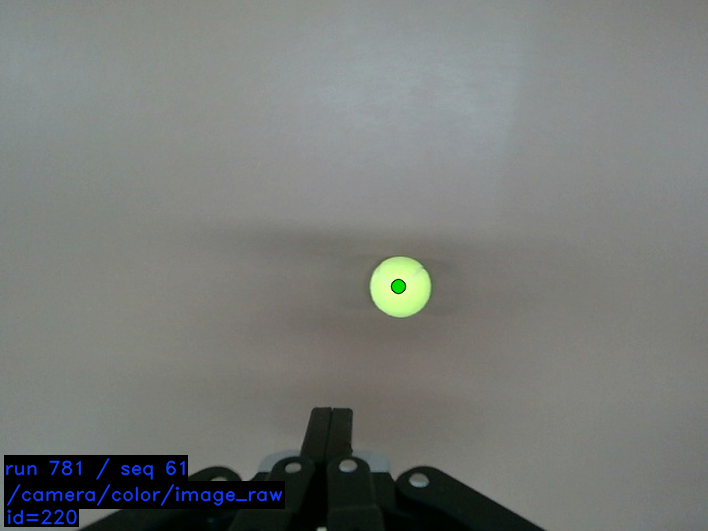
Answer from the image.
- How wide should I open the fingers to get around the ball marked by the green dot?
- 6 centimetres, roughly.
